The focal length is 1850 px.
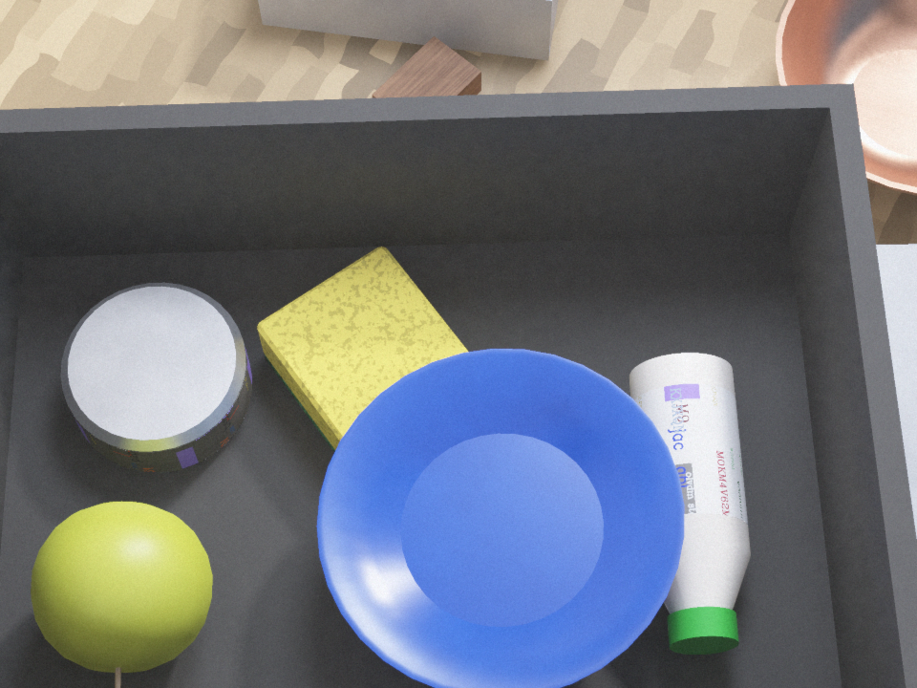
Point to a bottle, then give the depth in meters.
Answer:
(709, 493), 0.804 meters

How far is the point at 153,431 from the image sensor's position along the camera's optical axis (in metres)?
0.832

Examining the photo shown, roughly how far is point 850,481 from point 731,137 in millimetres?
162

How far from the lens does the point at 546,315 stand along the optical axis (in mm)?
892

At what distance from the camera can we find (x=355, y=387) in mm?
839

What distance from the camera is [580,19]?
0.967m

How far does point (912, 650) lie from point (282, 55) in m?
0.454

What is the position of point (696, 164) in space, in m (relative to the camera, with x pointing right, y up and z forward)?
(0.109, 0.082, 0.845)

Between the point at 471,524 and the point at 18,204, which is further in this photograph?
the point at 18,204

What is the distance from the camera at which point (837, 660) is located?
0.820 m

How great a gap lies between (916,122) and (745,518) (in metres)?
0.247

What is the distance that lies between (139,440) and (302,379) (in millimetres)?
78

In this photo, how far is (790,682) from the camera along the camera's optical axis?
817 mm

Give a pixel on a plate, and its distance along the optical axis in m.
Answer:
(501, 522), 0.804 m

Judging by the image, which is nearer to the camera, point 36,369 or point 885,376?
point 885,376

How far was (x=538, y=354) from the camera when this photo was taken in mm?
819

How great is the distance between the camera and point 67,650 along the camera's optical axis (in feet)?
2.546

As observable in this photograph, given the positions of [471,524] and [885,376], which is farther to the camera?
[471,524]

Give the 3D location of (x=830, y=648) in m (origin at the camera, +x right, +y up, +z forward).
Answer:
(0.165, -0.135, 0.823)
